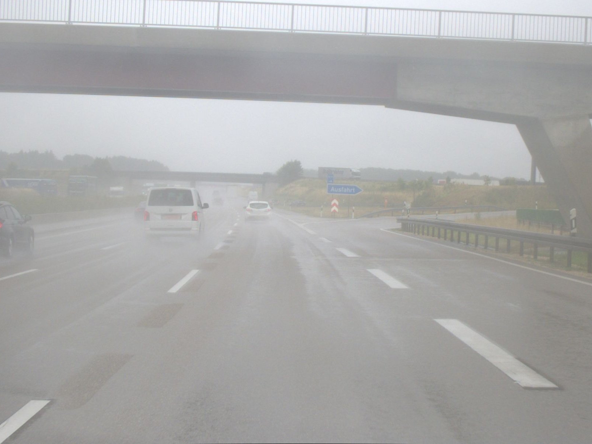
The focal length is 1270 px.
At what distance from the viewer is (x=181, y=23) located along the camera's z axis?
42.2 m

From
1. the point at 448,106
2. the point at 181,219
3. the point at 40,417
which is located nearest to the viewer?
the point at 40,417

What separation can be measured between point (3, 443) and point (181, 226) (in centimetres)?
3286

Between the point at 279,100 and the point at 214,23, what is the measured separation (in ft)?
18.3

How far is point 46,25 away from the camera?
4216 cm

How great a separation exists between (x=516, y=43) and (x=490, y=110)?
2.61m

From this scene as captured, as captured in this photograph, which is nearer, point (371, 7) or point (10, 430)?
point (10, 430)

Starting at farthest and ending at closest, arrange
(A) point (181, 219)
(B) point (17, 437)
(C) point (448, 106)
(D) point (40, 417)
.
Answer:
1. (C) point (448, 106)
2. (A) point (181, 219)
3. (D) point (40, 417)
4. (B) point (17, 437)

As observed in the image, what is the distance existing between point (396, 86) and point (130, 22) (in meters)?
9.30

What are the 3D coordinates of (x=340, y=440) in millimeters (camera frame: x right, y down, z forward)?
(286, 1391, 8124)

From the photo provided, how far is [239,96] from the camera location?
46.7 meters

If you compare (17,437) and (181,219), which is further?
(181,219)

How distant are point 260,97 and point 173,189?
758 cm

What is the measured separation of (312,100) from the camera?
46.7m

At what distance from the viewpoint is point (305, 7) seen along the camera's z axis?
42344mm

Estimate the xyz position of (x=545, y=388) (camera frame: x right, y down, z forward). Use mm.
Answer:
(2092, 1386, 10631)

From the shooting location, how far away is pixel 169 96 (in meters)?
46.8

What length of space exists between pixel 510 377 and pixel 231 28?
106 feet

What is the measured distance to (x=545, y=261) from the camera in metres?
33.1

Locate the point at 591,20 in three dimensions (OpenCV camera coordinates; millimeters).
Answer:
(9879, -6698, 42458)

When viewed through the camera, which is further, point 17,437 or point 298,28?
point 298,28

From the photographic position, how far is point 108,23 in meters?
42.1

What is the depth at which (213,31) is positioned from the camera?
42257 mm
